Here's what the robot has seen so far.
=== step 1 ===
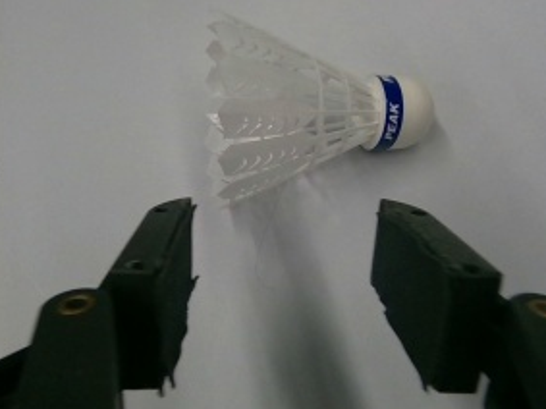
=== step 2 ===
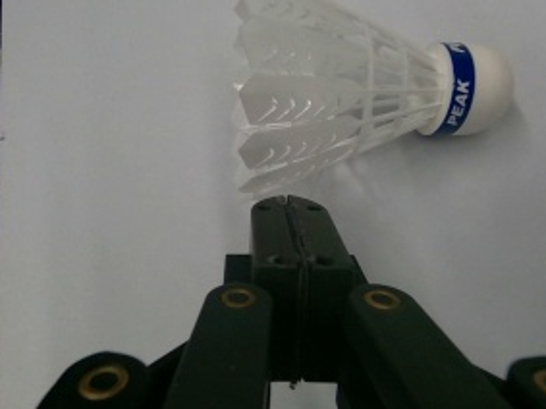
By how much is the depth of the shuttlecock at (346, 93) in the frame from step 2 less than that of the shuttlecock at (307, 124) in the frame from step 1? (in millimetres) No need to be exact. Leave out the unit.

27

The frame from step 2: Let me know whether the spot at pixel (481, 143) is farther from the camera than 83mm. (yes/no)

Yes.

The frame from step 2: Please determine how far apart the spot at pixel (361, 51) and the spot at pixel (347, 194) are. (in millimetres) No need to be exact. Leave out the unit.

45

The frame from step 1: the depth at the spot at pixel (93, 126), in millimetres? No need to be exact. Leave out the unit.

181

